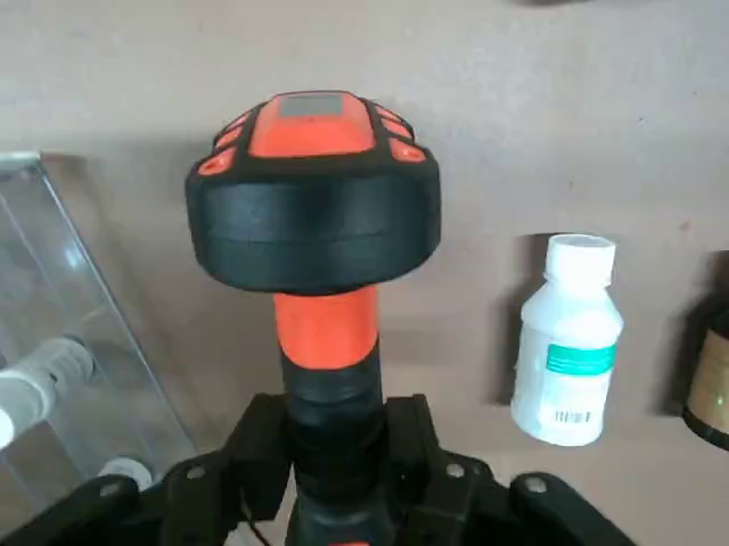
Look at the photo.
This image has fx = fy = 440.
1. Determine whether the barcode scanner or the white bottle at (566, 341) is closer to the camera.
The barcode scanner.
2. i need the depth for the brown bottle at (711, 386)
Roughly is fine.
Approximately 0.23 metres.
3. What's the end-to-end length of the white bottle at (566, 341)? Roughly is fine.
Approximately 0.10 metres.
